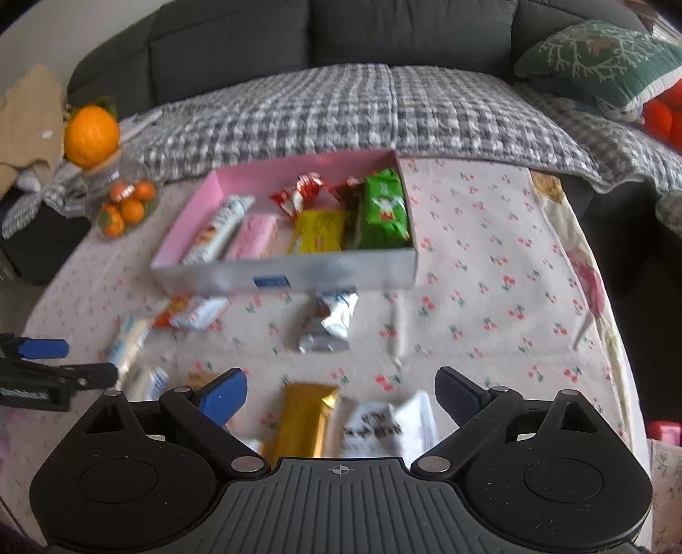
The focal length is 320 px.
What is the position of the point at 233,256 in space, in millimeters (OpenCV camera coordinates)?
(-104, -37, 290)

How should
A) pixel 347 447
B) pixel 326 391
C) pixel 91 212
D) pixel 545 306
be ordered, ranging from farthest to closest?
pixel 91 212 > pixel 545 306 > pixel 326 391 > pixel 347 447

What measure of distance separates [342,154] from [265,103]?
0.763 feet

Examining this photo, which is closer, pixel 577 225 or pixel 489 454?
pixel 489 454

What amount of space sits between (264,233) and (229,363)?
0.135m

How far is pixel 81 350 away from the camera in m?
0.277

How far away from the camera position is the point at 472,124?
39.6cm

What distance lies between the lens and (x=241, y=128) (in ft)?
1.459

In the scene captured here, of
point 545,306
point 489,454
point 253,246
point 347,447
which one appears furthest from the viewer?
point 253,246

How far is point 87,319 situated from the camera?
0.309 meters

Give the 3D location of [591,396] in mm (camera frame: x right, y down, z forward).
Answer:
(199, 82, 187)

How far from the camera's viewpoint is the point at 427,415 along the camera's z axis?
0.646 feet

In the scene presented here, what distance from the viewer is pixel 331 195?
361 mm

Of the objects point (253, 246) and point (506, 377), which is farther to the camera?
point (253, 246)

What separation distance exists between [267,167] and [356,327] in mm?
265

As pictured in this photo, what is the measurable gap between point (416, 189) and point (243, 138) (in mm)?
279

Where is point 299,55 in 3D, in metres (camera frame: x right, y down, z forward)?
(-0.131, -0.708, 0.741)

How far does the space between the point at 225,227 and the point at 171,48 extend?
96.9cm

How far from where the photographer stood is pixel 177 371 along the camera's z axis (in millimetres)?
248

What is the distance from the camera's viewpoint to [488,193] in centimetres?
36.6

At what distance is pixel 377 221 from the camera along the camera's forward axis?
0.850ft

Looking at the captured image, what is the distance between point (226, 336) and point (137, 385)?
3.68 inches
